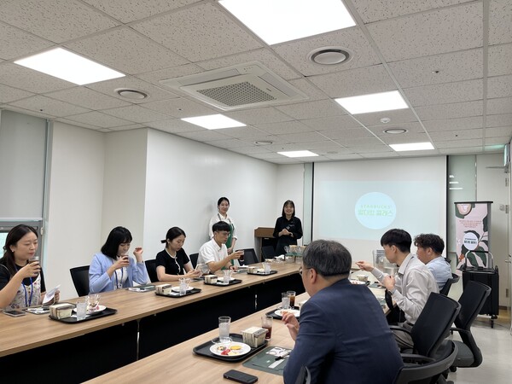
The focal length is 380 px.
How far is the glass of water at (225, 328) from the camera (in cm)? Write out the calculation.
Edge pixels: (224, 315), (224, 341)
Physical size ≈ 14.0 cm
Size in the image = 341 − 315 = 26 px
Distance = focal length × physical size ÷ size in the image = 380 × 14.0 ÷ 26 = 204.6 cm
